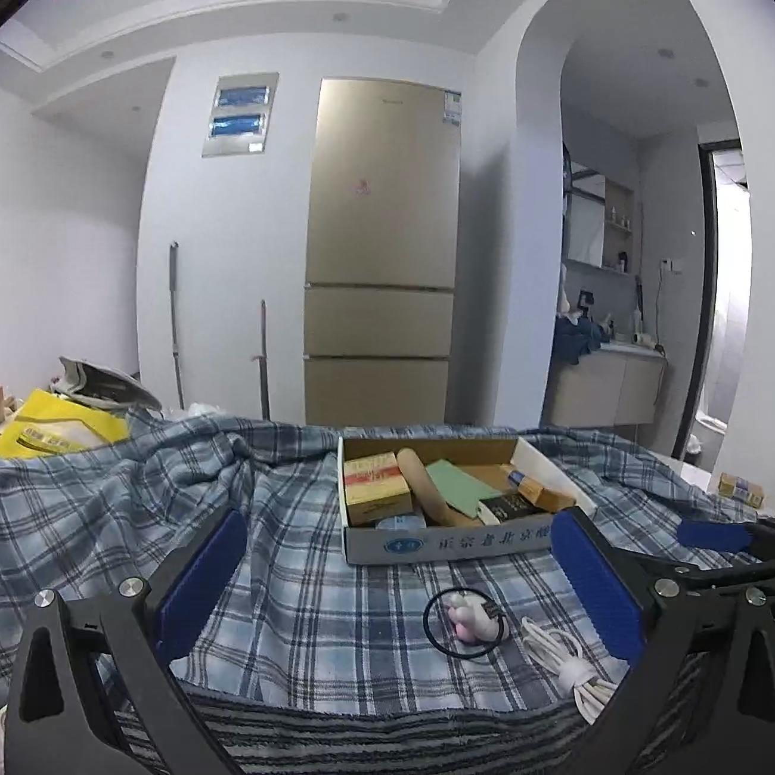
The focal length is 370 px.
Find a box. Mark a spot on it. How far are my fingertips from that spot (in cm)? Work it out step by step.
Where the fingertips would meet: pixel (399, 498), depth ≈ 13.1 cm
Box: pixel (375, 485), depth ≈ 32.0 cm
Forward = object depth − fingertip depth = 32.0 − 13.1 = 18.9 cm
Right of the fingertips ≈ -2.2 cm
Down from the fingertips ≈ 3.9 cm
Straight-line distance = √(forward² + right² + down²) = √(18.9² + (-2.2)² + 3.9²) = 19.4 cm
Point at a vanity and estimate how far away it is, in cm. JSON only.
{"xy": [613, 386], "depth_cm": 158.2}
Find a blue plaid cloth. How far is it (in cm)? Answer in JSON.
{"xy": [305, 631], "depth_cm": 20.9}
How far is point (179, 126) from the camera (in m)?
1.20
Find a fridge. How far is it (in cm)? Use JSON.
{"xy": [385, 173], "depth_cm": 107.9}
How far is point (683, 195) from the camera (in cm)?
142.4
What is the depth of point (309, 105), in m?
1.32
